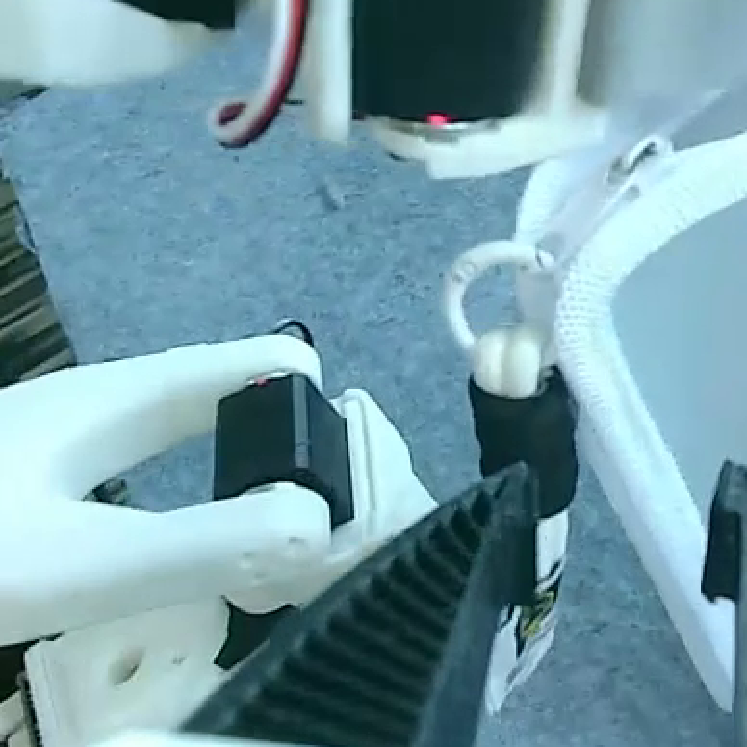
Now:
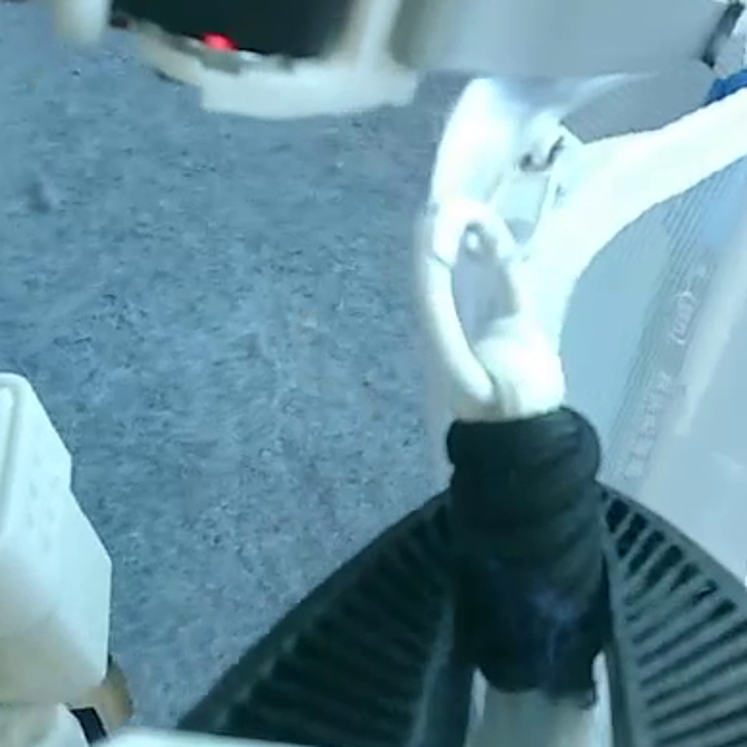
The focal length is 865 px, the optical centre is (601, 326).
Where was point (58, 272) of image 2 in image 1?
[356, 262]
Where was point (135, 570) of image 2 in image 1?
hidden
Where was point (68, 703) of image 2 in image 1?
hidden
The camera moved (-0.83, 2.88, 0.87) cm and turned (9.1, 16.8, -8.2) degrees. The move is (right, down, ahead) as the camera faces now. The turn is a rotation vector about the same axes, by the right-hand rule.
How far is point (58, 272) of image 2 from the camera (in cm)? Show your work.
In image 1: (356, 262)
Lens distortion: small
Corrected for the turn = (356, 262) rotated by (-9.1, -16.8, 8.2) degrees = (53, 342)
Parallax in y = 342 - 272 = 70 px
Pixels from centre = 342 - 326 = 16 px
Depth = (focal length * move down - pixels from centre * move ahead) / parallax = (865 * 2.88 - 16 * 0.87) / 70 = (2491.2 - 13.92) / 70 = 2477.28 / 70 = 35.4 cm
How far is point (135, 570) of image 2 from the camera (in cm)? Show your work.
In image 1: hidden, so can't triangulate
Depth ≈ 27.7 cm
